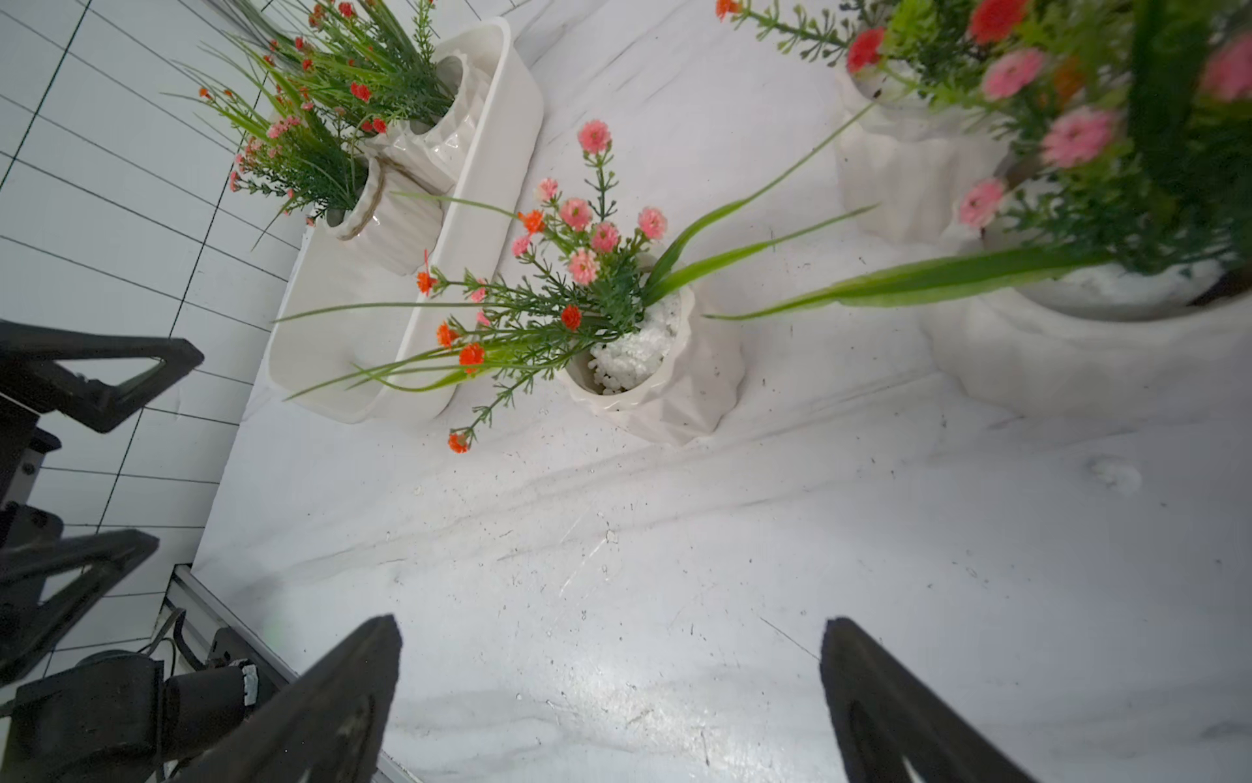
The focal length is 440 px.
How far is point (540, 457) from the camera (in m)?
0.325
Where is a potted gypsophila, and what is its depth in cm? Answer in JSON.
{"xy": [602, 324], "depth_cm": 19.2}
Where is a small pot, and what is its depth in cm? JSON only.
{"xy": [388, 226], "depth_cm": 42.8}
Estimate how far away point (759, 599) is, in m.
0.225
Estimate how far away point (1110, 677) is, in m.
0.159
